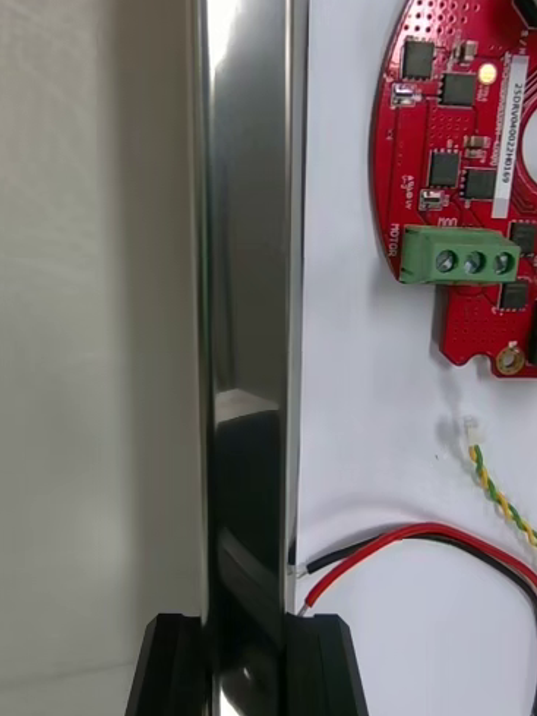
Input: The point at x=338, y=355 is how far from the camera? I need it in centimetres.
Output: About 13.5 centimetres
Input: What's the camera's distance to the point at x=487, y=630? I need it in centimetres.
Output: About 17.1 centimetres
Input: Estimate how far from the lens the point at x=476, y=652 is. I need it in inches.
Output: About 6.8 inches
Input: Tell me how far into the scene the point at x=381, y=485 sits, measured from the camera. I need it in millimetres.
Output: About 147 millimetres
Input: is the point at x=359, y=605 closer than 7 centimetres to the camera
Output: Nope
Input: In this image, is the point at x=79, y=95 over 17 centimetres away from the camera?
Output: Nope
